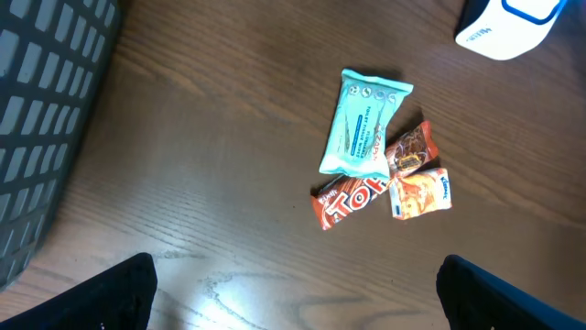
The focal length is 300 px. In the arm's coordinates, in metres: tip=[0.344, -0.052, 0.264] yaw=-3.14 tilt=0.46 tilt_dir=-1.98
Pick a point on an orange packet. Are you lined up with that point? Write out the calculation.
Orange packet: at (419, 191)
Going straight down, the gripper lands at: (249, 184)
Offset right in the image: about 0.208 m
Offset up in the image: about -0.005 m
Image right, in the arm's axes = (cos(yaw), sin(yaw)) = (cos(-3.14), sin(-3.14)) = (-1.000, -0.002)
Image up, in the arm's axes = (-sin(yaw), cos(yaw)) = (0.002, -1.000)
Move = offset right * image right + offset up * image up = 0.208 * (-1.000, -0.002) + (-0.005) * (0.002, -1.000) = (-0.208, 0.005) m
Goal = tip + move = (0.344, -0.052) + (-0.208, 0.005) = (0.136, -0.047) m
Distance to move = sqrt((-0.208)^2 + 0.005^2) = 0.208 m
Lined up (within 0.02 m)? 0.208 >= 0.02, so no
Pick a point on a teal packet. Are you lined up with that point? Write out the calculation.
Teal packet: at (373, 95)
Going straight down, the gripper lands at: (249, 184)
Offset right in the image: about 0.138 m
Offset up in the image: about 0.108 m
Image right, in the arm's axes = (cos(yaw), sin(yaw)) = (cos(-3.14), sin(-3.14)) = (-1.000, -0.002)
Image up, in the arm's axes = (-sin(yaw), cos(yaw)) = (0.002, -1.000)
Move = offset right * image right + offset up * image up = 0.138 * (-1.000, -0.002) + 0.108 * (0.002, -1.000) = (-0.138, -0.108) m
Goal = tip + move = (0.344, -0.052) + (-0.138, -0.108) = (0.206, -0.160) m
Distance to move = sqrt((-0.138)^2 + (-0.108)^2) = 0.175 m
Lined up (within 0.02 m)? 0.175 >= 0.02, so no
